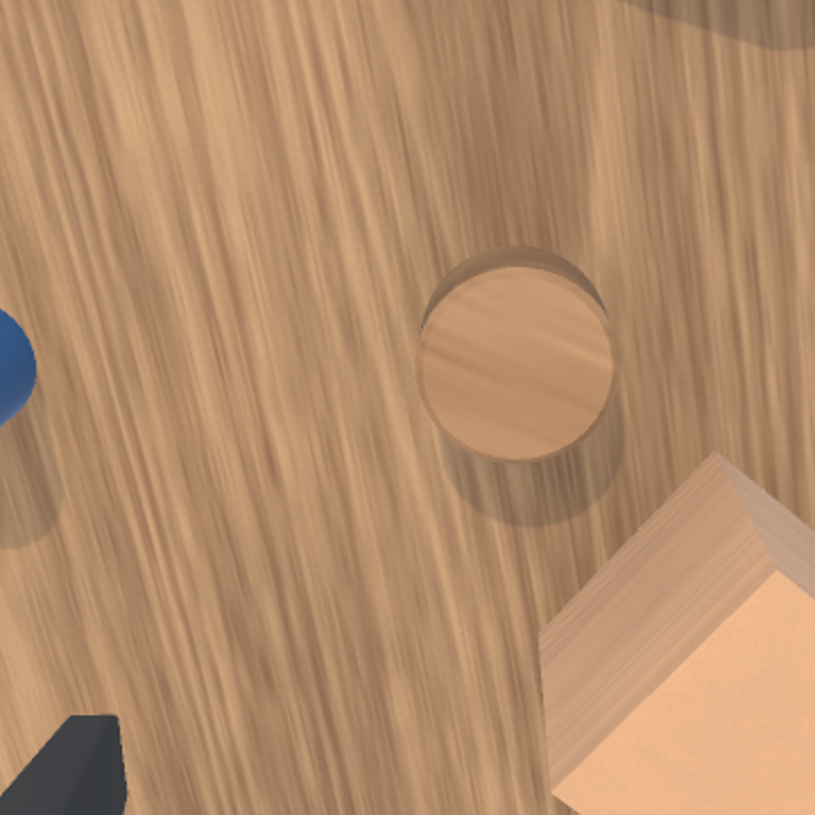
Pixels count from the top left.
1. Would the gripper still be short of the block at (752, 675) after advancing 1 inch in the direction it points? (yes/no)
yes
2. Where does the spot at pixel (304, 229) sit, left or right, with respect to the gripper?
left
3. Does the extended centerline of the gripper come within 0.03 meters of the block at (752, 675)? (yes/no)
no
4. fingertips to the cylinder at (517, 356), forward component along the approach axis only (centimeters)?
9.7 centimeters
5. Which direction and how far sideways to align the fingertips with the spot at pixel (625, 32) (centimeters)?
right 1.6 centimeters
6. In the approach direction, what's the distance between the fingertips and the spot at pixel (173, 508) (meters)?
0.121 meters
